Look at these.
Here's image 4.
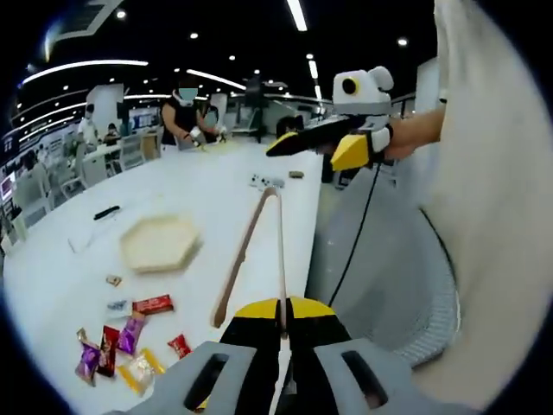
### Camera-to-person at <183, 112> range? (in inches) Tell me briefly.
49.5 in.

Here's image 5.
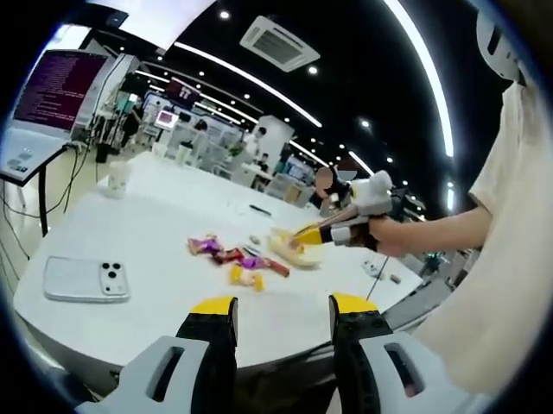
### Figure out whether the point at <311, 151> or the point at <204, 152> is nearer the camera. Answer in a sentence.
The point at <204, 152> is closer to the camera.

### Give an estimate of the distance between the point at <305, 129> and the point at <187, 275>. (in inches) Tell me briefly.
roughly 211.7 in

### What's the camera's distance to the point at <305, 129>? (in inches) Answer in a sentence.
I'd estimate 195.4 in.

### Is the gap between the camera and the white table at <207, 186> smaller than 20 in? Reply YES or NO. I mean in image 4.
NO

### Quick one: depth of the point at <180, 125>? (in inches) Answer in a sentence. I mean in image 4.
I'd estimate 50.2 in.

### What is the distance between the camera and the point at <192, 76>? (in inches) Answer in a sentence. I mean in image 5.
That's 162.4 in.

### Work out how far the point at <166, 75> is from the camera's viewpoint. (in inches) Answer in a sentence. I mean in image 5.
It's roughly 151.9 in from the lens.

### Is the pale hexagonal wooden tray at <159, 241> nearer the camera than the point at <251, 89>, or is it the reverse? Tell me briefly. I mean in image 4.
Should be the pale hexagonal wooden tray at <159, 241>.

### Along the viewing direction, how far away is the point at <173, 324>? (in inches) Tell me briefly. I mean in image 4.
Roughly 8.4 in from the viewpoint.

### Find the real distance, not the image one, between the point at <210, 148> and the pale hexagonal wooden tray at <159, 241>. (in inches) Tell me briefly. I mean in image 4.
~52.2 in

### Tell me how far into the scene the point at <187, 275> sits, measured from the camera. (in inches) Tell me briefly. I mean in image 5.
Looks like 11.1 in.

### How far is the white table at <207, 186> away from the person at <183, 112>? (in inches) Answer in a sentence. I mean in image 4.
That's roughly 42.3 in.

